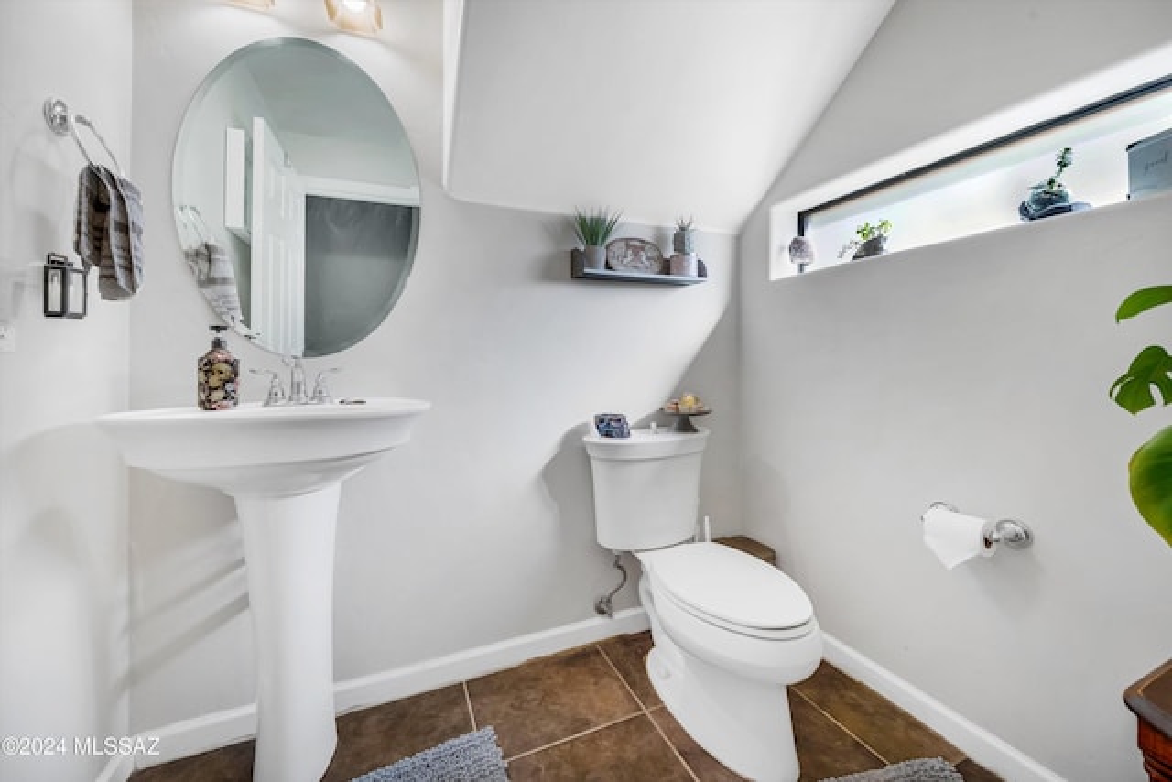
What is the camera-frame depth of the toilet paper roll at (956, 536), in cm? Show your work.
Opposite edges: (921, 527), (988, 527)
Real size across the line of sight ≈ 17.4 cm
Size in the image = 988 − 921 = 67 px
Focal length ≈ 440 px
Distance from the camera = focal length × real size / size in the image = 440 × 17.4 / 67 = 114.3 cm
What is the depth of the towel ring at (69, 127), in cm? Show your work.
Opposite edges: (43, 103), (122, 169)
Real size across the line of sight ≈ 21.0 cm
Size in the image = √((122 − 43)² + (169 − 103)²) = 103 px
Distance from the camera = focal length × real size / size in the image = 440 × 21.0 / 103 = 89.7 cm
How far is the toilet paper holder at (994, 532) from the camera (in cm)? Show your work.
Opposite edges: (925, 512), (1032, 539)
Real size across the line of sight ≈ 27.6 cm
Size in the image = √((1032 − 925)² + (539 − 512)²) = 110 px
Distance from the camera = focal length × real size / size in the image = 440 × 27.6 / 110 = 110.4 cm
